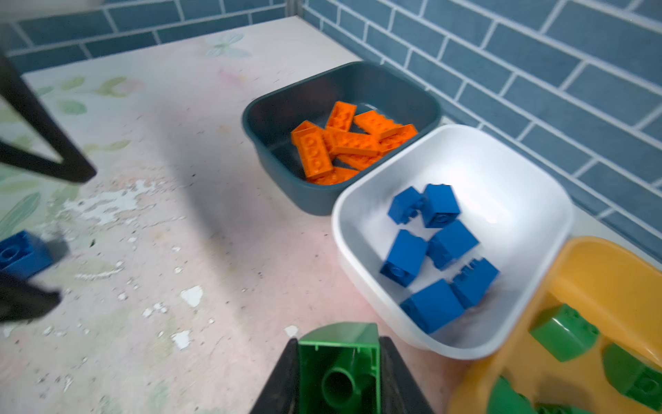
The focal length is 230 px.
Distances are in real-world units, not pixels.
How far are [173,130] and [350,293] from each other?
1.087ft

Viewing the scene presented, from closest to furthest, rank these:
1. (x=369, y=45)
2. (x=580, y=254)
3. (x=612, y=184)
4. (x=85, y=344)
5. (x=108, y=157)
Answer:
(x=85, y=344) < (x=580, y=254) < (x=108, y=157) < (x=612, y=184) < (x=369, y=45)

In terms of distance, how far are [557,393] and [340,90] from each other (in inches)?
16.44

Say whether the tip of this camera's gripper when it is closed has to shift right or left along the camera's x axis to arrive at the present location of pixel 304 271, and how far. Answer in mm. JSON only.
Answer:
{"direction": "left", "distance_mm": 32}

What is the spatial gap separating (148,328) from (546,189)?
1.400ft

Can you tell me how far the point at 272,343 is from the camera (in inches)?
8.24

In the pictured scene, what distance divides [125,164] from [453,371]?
43.2 cm

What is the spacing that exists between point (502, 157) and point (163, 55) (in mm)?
594

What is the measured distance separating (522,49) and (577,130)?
13.1 centimetres

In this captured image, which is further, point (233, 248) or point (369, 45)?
point (369, 45)

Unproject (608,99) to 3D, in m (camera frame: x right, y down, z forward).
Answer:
(0.341, -0.138, 0.292)

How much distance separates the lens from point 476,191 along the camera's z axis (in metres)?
0.320

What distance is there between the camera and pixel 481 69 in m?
0.381

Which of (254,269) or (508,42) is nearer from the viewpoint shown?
(254,269)

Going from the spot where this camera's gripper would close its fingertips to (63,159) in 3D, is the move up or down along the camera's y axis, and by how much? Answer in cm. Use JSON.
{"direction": "up", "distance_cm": 8.2}

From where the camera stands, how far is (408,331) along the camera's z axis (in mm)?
167

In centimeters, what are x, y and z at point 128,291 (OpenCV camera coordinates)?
(-19.8, 6.7, 22.1)

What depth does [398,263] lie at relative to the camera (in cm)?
22.3

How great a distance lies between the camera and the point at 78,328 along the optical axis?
0.201m

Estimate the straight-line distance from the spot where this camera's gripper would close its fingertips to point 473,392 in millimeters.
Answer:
121

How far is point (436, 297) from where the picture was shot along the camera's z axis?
210 mm

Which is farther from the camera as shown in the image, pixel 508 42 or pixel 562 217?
pixel 508 42

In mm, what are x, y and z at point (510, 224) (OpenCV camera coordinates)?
(224, 10, 301)

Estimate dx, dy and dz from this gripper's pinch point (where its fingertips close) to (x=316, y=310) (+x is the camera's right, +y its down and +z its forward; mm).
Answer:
(-19, 36, 133)

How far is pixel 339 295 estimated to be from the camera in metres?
0.238

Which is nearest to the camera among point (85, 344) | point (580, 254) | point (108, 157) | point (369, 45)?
point (85, 344)

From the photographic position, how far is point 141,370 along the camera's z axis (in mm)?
191
